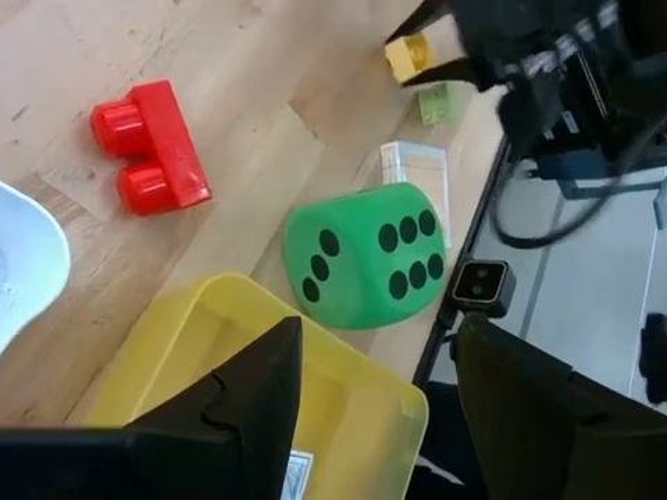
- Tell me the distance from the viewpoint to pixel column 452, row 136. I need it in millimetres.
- 446 millimetres
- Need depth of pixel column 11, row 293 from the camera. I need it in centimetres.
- 19.3 centimetres
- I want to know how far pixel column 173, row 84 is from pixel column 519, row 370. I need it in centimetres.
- 25.2 centimetres
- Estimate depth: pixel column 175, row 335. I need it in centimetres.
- 19.0 centimetres
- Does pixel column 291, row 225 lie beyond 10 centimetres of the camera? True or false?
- true
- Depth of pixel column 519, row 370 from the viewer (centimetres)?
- 7.4 centimetres
